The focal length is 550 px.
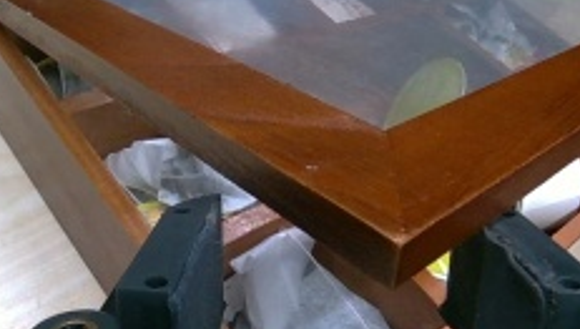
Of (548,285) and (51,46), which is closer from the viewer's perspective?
(548,285)

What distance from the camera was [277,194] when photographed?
85 millimetres

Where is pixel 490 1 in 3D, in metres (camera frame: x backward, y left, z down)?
(-0.210, -0.076, -0.061)

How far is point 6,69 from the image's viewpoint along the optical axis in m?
0.18

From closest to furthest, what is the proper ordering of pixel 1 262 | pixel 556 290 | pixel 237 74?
pixel 556 290, pixel 237 74, pixel 1 262

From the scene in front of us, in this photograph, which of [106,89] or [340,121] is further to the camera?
[106,89]

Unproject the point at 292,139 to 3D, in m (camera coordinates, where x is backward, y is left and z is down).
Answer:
(-0.091, 0.000, -0.004)

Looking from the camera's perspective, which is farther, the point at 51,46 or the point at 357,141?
the point at 51,46

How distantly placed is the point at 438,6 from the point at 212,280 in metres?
0.15

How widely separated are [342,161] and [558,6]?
16.2 centimetres

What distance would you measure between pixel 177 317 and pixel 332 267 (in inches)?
4.34

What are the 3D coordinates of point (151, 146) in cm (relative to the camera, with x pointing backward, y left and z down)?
(-18.3, 4.6, -0.6)

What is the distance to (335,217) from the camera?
0.251ft

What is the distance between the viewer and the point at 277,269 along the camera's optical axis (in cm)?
16.1

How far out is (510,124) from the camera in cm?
9.9

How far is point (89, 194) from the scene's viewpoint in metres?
0.17

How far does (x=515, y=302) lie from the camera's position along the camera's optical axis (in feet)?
0.25

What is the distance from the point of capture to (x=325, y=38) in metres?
0.17

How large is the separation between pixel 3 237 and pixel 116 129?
58 millimetres

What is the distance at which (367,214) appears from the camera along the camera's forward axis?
7.4cm

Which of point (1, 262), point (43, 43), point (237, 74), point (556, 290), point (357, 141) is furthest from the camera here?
point (1, 262)

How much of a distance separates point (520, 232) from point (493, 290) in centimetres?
1.0

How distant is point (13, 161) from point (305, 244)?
0.13m
